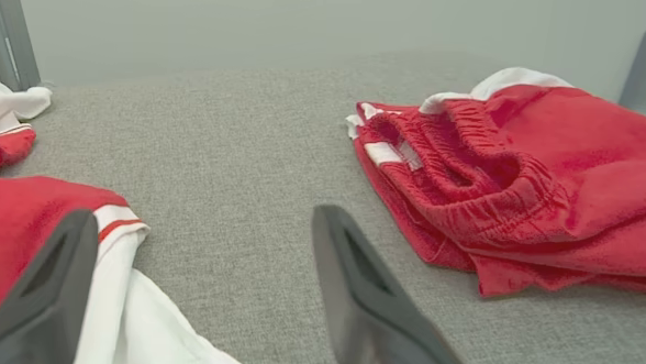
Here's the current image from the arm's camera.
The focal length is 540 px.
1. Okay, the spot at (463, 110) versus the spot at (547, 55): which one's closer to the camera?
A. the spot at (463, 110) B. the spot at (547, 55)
A.
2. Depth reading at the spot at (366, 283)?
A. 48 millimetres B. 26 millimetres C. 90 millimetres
C.
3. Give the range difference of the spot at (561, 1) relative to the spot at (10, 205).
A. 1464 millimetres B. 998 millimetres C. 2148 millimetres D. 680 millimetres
D.
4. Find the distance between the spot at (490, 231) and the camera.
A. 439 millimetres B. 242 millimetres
B.
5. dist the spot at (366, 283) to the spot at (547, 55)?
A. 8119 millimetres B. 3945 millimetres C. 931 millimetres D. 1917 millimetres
C.
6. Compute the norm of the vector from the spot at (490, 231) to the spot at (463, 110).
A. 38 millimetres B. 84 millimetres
B.
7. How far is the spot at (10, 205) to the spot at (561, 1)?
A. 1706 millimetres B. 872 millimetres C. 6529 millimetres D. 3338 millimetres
B.
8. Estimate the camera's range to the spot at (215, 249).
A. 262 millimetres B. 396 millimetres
A.
